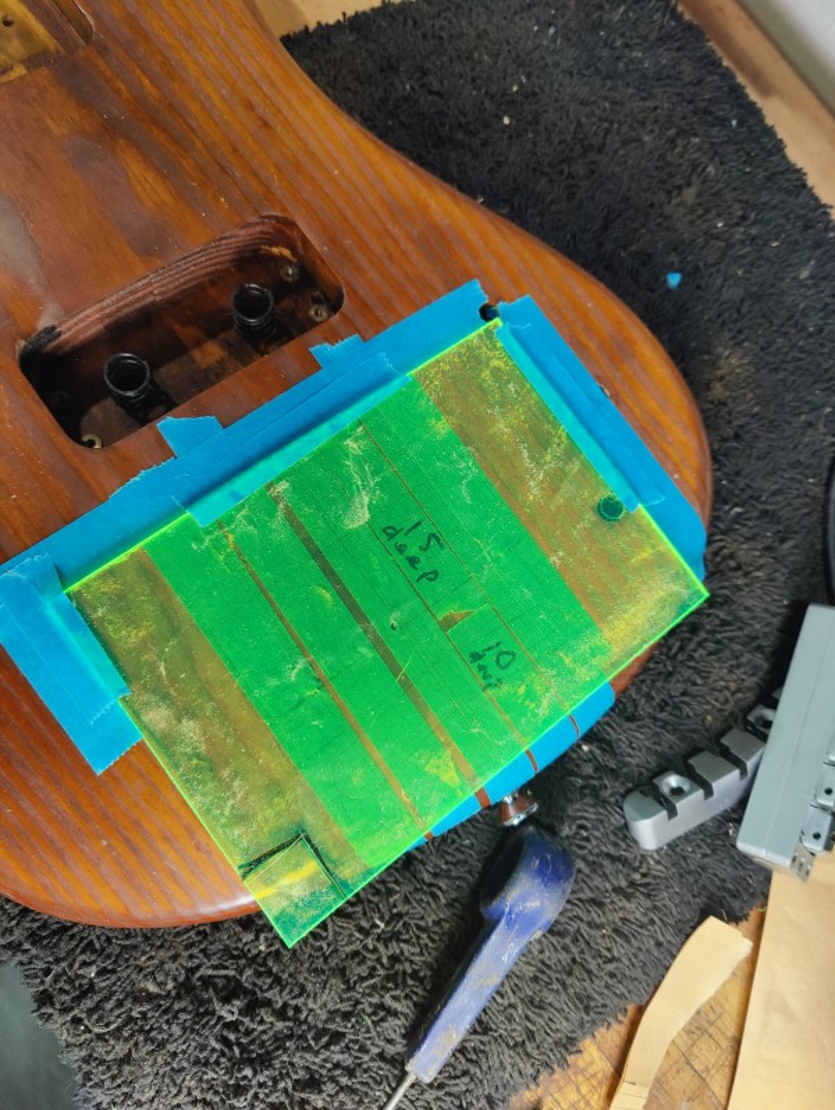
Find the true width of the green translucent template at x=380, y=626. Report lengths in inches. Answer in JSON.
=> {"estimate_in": 3.9}
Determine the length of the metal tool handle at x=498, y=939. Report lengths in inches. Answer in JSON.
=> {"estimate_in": 3.7}
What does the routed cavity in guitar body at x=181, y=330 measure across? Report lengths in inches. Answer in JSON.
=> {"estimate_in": 1.5}
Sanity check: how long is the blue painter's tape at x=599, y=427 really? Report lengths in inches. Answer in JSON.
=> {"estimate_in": 3.8}
